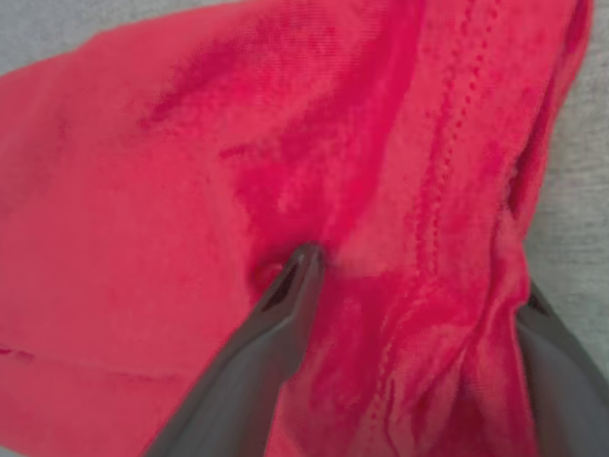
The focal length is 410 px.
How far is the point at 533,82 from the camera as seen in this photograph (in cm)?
7.3

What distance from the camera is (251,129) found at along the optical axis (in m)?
0.109

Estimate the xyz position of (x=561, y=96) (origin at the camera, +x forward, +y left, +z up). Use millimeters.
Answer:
(72, -50, 26)

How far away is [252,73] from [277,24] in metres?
0.014

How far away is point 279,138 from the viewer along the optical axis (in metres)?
0.105

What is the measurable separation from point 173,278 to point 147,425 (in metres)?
0.057

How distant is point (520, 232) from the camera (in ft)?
0.258

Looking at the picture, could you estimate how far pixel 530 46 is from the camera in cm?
7.2

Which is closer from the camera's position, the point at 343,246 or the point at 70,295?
the point at 343,246

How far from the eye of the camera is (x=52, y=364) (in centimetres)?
18.0

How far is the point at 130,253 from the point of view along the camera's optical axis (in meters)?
0.140

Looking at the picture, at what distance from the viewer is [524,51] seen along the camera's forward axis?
2.86 inches

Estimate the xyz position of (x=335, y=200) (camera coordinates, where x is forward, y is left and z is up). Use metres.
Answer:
(0.102, -0.008, 0.007)

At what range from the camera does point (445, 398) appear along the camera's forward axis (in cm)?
8.9

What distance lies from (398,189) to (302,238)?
3.0 cm

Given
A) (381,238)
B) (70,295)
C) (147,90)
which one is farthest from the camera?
(70,295)

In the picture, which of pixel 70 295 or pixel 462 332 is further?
pixel 70 295

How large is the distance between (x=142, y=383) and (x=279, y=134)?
10.3 cm

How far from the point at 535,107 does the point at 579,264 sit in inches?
1.33

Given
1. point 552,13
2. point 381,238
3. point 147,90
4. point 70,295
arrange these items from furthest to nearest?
point 70,295 > point 147,90 > point 381,238 > point 552,13

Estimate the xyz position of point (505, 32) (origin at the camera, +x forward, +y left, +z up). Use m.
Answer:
(0.074, -0.039, 0.039)

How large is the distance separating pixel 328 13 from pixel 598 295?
0.279 ft

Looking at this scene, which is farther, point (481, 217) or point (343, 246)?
point (343, 246)
